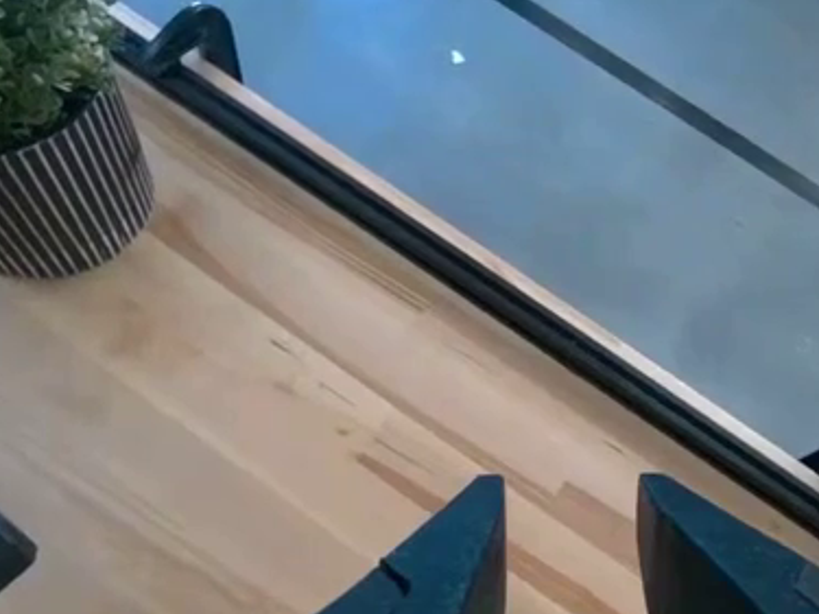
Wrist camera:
How much do the fingers need to go left or right to get in line with the striped plant pot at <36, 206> in millimeters? Use signs: + is right.

-278

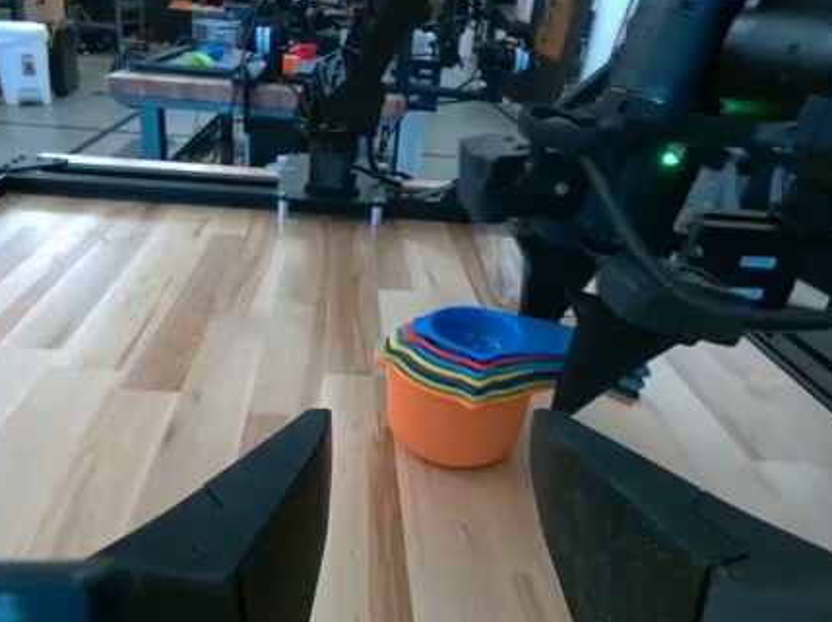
How much do the fingers need to go left or right to get in line with the orange outer cup at <458, 435> in millimeters? Positive means right.

+31

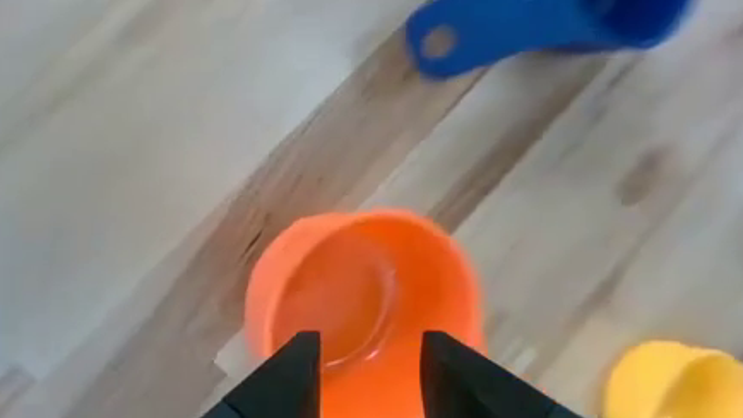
How much do the fingers need to go left or right to get in line with the dark blue cup at <572, 7> in millimeters? Count right as positive.

+84

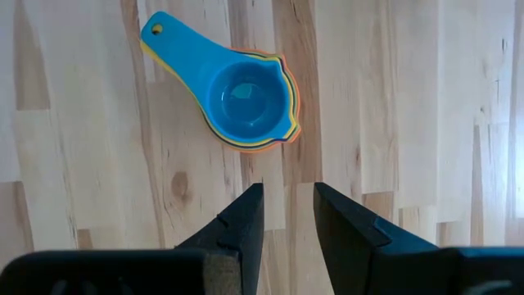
How much do the fingers need to go left or right to get in line with the stray blue cup in millimeters? Count right as positive.

-37

